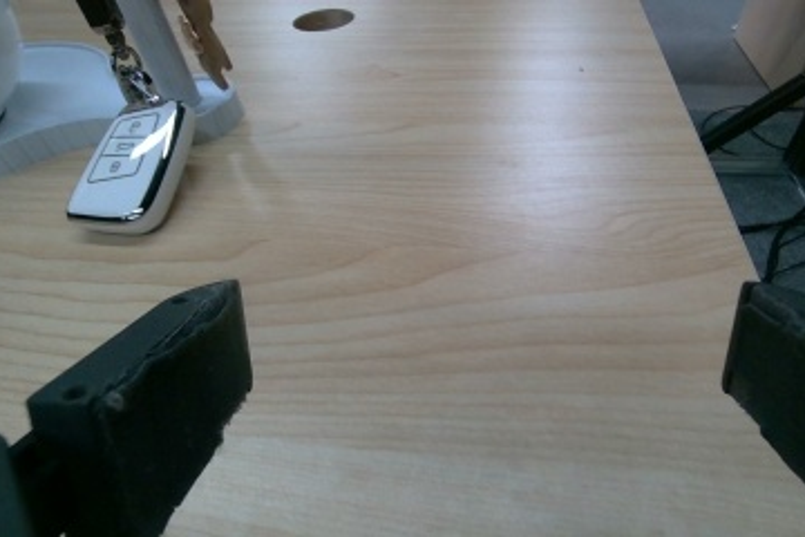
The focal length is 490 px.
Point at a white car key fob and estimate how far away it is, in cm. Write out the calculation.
Location: (121, 195)
Opposite edges: (105, 231), (170, 101)
Span in the image = sqrt((170 - 105)^2 + (231 - 101)^2) = 145 px
True span: about 6.6 cm
Distance = focal length * true span / span in the image = 490 * 6.6 / 145 = 22.3 cm
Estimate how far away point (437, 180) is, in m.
0.232
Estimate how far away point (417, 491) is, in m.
0.134
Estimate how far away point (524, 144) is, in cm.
24.9
